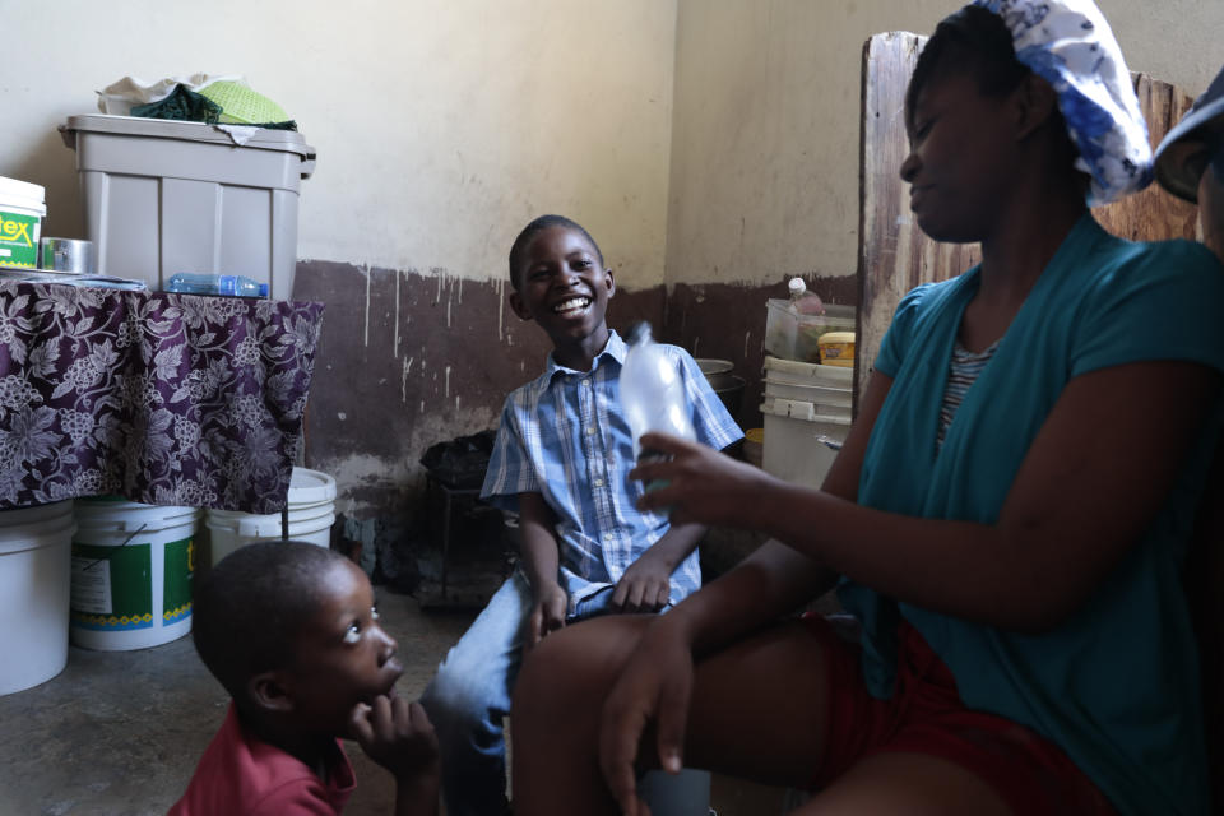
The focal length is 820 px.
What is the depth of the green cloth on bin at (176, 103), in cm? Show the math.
Opposite edges: (131, 109), (219, 117)
Real size ≈ 26.8 cm
Size in the image = √((219 − 131)² + (117 − 109)²) = 88 px
Depth = focal length × real size / size in the image = 820 × 26.8 / 88 = 249.7 cm
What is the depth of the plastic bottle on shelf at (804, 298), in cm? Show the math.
Opposite edges: (791, 278), (822, 314)
Real size ≈ 13.2 cm
Size in the image = √((822 − 791)² + (314 − 278)²) = 48 px
Depth = focal length × real size / size in the image = 820 × 13.2 / 48 = 225.5 cm
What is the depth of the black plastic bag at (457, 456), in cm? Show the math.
Opposite edges: (420, 459), (490, 459)
Real size ≈ 27.4 cm
Size in the image = 490 − 420 = 70 px
Depth = focal length × real size / size in the image = 820 × 27.4 / 70 = 321.0 cm
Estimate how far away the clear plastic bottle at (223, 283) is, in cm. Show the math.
Opposite edges: (166, 282), (268, 288)
Real size ≈ 29.6 cm
Size in the image = √((268 − 166)² + (288 − 282)²) = 102 px
Depth = focal length × real size / size in the image = 820 × 29.6 / 102 = 238.0 cm
